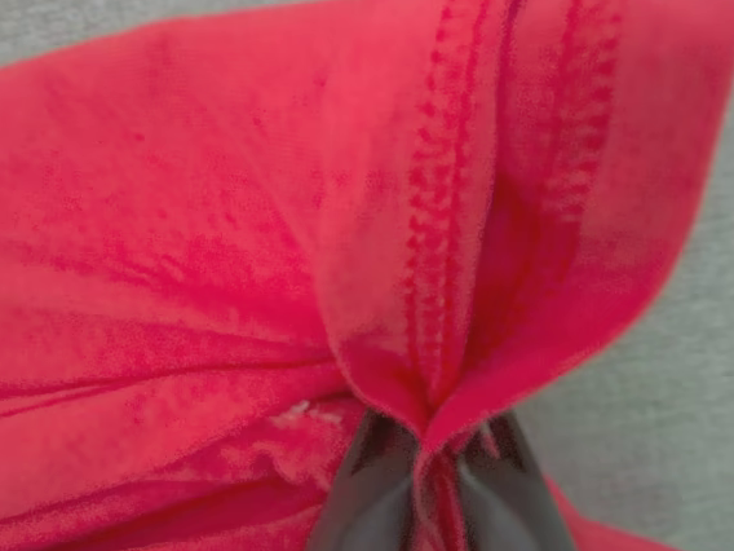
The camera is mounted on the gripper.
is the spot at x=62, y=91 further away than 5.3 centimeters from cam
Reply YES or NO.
YES

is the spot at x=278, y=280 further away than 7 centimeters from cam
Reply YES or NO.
YES

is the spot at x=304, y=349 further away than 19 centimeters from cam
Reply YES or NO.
NO

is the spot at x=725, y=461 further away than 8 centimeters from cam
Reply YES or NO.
YES

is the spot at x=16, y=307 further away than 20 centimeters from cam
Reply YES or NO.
NO

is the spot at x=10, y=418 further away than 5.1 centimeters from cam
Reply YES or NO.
YES

